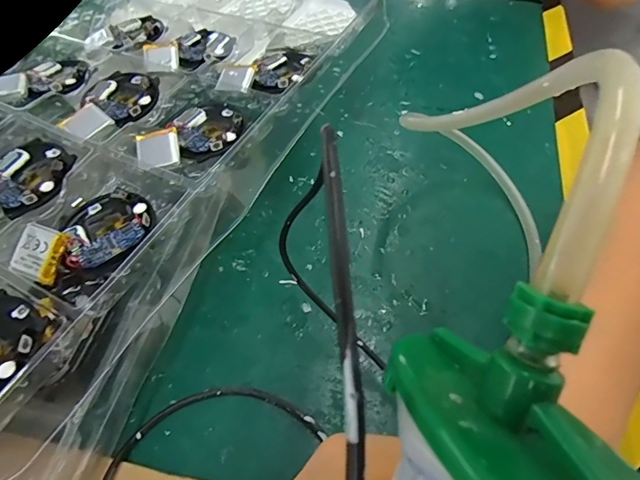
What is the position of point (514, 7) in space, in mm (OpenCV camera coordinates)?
(179, -214, 384)

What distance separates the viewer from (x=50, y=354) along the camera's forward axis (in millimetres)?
155

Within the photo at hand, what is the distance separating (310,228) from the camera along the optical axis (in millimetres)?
245

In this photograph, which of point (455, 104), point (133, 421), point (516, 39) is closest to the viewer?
point (133, 421)

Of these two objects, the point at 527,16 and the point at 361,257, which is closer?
the point at 361,257

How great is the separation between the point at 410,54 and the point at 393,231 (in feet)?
0.60

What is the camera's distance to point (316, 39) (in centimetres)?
28.8

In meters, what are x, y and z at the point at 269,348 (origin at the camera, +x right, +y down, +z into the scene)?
(-0.025, 0.053, 0.204)

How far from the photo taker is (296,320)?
21.3 cm

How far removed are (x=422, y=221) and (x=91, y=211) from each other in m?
0.18

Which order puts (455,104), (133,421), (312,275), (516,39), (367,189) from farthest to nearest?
(516,39), (455,104), (367,189), (312,275), (133,421)

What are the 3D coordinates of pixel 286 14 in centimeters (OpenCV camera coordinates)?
(-2.5, -16.9, 31.0)

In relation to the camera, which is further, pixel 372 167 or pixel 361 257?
pixel 372 167

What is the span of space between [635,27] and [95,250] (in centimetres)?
64.5

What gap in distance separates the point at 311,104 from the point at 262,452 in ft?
0.76

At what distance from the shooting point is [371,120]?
11.80 inches

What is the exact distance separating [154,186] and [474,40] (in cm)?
30.2

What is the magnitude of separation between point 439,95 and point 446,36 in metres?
0.09

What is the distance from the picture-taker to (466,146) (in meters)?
0.26

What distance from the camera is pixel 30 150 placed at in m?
0.21

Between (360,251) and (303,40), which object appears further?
(303,40)

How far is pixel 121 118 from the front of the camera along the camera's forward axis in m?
0.23

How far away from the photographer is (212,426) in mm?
182
